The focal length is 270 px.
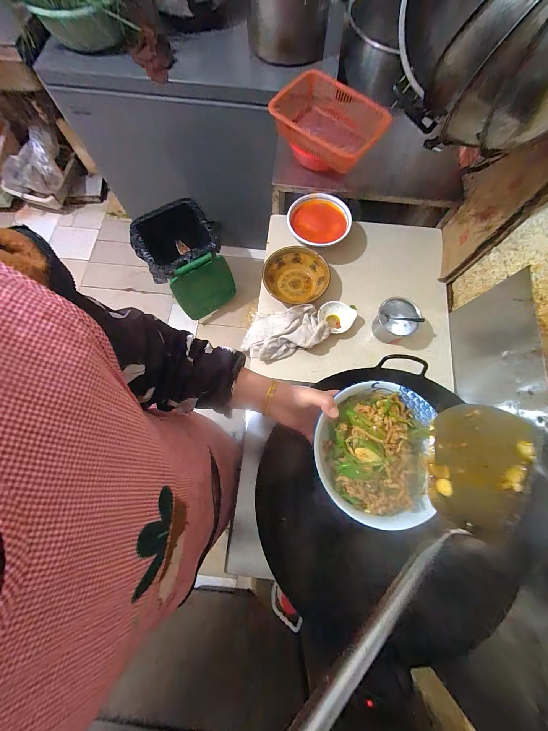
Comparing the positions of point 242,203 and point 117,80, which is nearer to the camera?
point 117,80

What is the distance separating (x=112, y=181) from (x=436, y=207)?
152.1cm

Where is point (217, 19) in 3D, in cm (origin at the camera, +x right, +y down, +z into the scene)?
(-18.5, -113.4, 87.4)

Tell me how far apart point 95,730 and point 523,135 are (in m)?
1.31

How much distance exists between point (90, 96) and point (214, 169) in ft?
1.49

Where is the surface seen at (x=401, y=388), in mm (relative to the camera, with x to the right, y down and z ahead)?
(192, 35, 402)

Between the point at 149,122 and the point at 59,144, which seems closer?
the point at 149,122

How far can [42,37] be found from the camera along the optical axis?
2.699ft

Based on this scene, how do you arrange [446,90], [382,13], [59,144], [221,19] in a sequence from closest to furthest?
[446,90]
[221,19]
[382,13]
[59,144]

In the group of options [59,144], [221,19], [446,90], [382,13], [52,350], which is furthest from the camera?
[59,144]

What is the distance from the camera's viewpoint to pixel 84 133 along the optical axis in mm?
1136

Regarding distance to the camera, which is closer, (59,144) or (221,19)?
(221,19)

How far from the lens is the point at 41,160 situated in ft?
4.04

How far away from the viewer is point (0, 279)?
16.0cm

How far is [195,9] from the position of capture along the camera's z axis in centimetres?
81.5

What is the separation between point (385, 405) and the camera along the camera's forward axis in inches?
16.03

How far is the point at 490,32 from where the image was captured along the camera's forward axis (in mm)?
378

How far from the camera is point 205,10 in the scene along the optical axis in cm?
84.5

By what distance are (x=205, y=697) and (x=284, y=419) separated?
2.388 ft

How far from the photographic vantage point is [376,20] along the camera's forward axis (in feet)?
3.29

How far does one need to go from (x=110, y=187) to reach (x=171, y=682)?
6.515ft

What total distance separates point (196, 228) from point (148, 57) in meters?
0.54

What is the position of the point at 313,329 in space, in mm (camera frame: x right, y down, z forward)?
(112, -102, 755)
